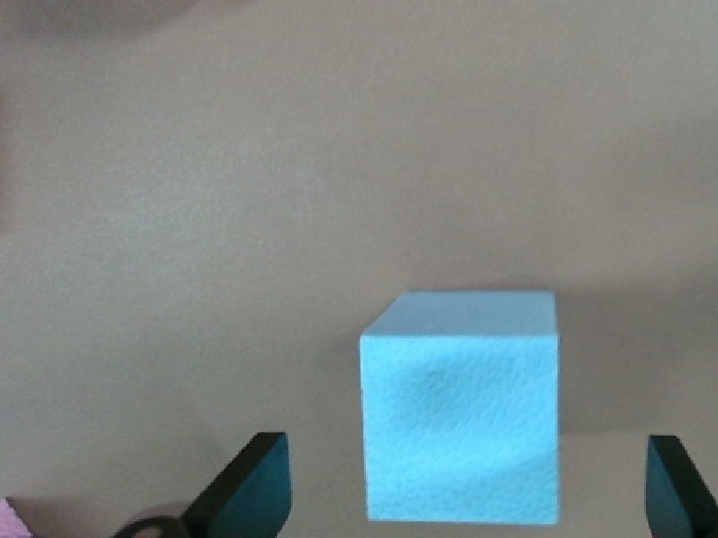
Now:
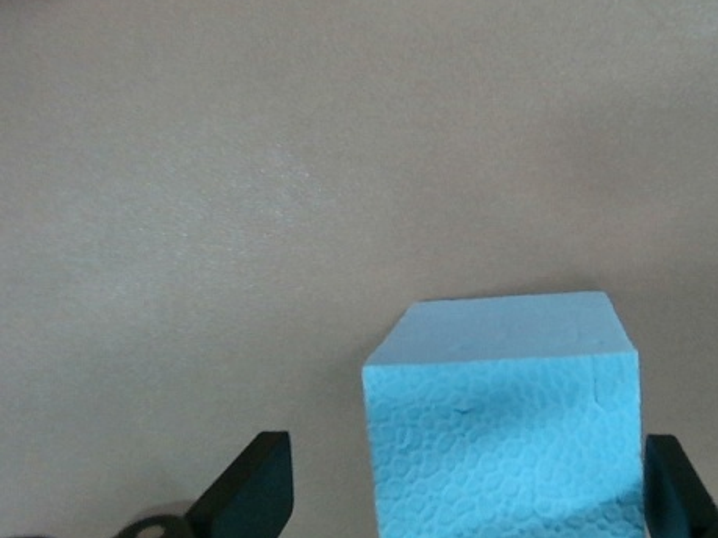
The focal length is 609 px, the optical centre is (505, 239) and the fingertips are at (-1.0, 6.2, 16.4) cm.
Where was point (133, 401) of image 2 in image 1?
[176, 357]
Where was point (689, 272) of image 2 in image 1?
[620, 281]
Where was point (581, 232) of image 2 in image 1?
[540, 244]
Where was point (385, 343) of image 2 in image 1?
[378, 320]
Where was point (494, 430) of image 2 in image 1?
[452, 388]
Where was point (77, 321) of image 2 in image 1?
[135, 291]
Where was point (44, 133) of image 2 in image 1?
[119, 142]
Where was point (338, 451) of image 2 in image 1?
[337, 406]
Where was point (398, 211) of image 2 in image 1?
[395, 220]
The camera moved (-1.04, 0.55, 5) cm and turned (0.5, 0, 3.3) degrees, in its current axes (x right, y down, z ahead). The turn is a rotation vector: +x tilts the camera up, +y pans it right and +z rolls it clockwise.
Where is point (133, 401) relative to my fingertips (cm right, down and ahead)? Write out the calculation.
Same point in image 1: (176, 357)
Lens distortion: small
Without the rotation = (176, 357) rotated by (-0.5, 0, -3.3) degrees = (183, 381)
Parallax in x = 183 - 133 = 50 px
Pixels from centre = 183 - 505 = -322 px
Depth = (focal length · move right - pixels from centre · move ahead) / parallax = (609 · (-1.04) - (-322) · 5) / 50 = (-633.36 - (-1610)) / 50 = 976.64 / 50 = 19.5 cm
Right of the camera ≈ -12.1 cm
Down from the camera ≈ 5.2 cm
Offset = (right, down, depth) - fingertips = (-12.1, 5.2, 19.5) - (-1.0, 6.2, 16.4) = (-11.1, -1.0, 3.1) cm
Would the fingertips close on that exact spot? no
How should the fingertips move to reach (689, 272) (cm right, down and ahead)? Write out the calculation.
Same point in image 1: (620, 281)
Lens distortion: small
Without the rotation = (620, 281) rotated by (-0.5, 0, -3.3) degrees = (622, 280)
Parallax in x = 622 - 689 = -67 px
Pixels from centre = 622 - 505 = 117 px
Depth = (focal length · move right - pixels from centre · move ahead) / parallax = (609 · (-1.04) - 117 · 5) / (-67) = (-633.36 - 585) / (-67) = -1218.36 / (-67) = 18.2 cm
Right of the camera = (x - centre x) · depth / focal length = (689 - 505) · 18.2 / 609 = 5.5 cm
Down from the camera = (y - centre y) · depth / focal length = (272 - 239) · 18.2 / 609 = 1.0 cm
Offset = (right, down, depth) - fingertips = (5.5, 1.0, 18.2) - (-1.0, 6.2, 16.4) = (6.5, -5.2, 1.8) cm
Would the fingertips close on that exact spot? no
